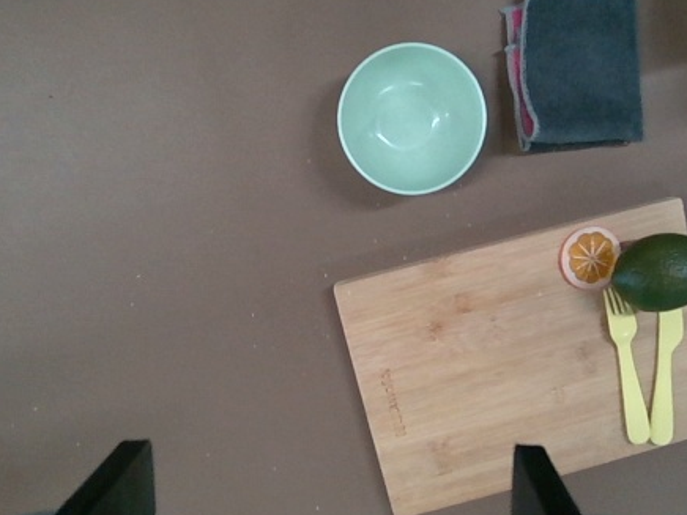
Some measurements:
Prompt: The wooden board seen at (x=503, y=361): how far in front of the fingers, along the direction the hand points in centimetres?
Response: 39.1 cm

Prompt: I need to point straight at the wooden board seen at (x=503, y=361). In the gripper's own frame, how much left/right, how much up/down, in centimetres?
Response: 13.0 cm right / 10.1 cm down

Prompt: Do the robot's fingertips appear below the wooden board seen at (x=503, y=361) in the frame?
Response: yes

